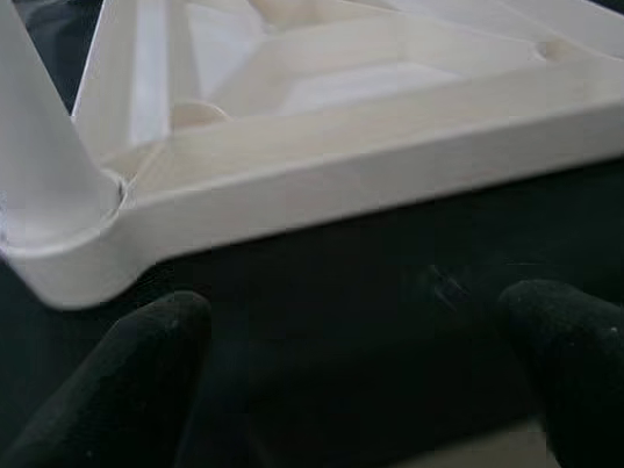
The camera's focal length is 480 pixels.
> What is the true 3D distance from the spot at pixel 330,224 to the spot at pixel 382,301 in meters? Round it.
Around 0.04 m.
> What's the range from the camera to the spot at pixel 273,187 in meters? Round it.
Around 0.18 m.
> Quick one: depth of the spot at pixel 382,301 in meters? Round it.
The spot at pixel 382,301 sits about 0.17 m away.
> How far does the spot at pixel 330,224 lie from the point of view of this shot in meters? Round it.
Roughly 0.20 m from the viewpoint.
